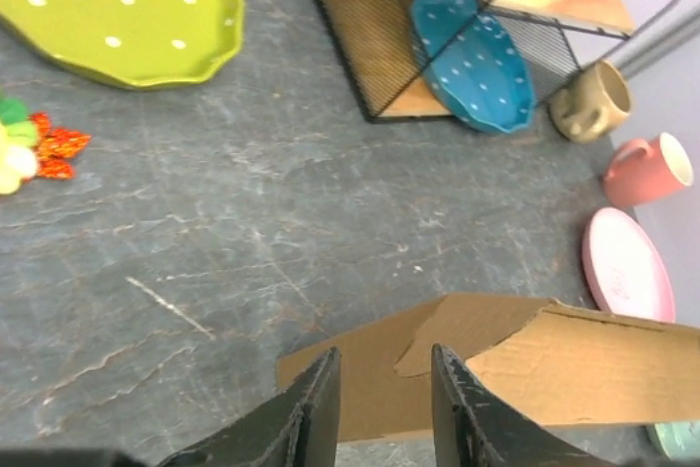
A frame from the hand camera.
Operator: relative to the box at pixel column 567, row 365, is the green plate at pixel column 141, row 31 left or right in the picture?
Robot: left
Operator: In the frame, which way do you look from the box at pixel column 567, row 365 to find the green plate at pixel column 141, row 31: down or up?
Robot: up
